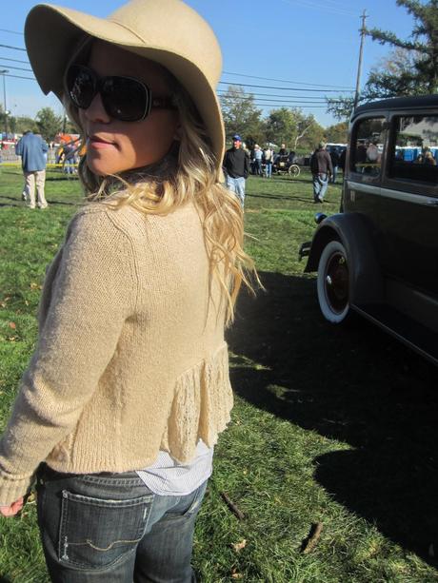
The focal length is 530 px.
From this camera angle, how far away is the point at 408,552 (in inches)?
101

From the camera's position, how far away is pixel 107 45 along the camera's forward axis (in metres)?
1.16

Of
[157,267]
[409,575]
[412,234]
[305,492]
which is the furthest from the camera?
[412,234]

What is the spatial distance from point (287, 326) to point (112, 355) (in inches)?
181

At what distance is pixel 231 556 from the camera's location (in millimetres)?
2498

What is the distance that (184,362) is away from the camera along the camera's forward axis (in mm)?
1192

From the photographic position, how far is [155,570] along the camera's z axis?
4.74ft

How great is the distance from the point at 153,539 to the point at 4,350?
343 centimetres

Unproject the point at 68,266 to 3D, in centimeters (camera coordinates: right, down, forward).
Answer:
(-29, -5, 101)

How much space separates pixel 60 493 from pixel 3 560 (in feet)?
5.07

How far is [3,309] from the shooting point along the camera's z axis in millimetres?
5441

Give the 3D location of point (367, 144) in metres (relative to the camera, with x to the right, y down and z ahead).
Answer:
(1.52, -1.52, 5.48)

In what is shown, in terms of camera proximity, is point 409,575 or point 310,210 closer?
point 409,575

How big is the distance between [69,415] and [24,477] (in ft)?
0.63

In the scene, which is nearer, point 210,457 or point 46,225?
point 210,457

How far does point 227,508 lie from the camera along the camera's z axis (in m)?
2.81

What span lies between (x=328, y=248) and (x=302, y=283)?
142 cm

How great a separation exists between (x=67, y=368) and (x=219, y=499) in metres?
2.11

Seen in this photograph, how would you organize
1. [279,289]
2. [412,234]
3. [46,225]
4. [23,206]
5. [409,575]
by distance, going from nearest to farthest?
[409,575]
[412,234]
[279,289]
[46,225]
[23,206]

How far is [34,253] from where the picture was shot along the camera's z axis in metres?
7.69

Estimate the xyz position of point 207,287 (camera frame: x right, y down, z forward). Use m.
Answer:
(-0.03, -0.01, 1.19)

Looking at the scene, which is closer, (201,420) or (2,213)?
(201,420)

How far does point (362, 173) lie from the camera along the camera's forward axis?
5.46 m
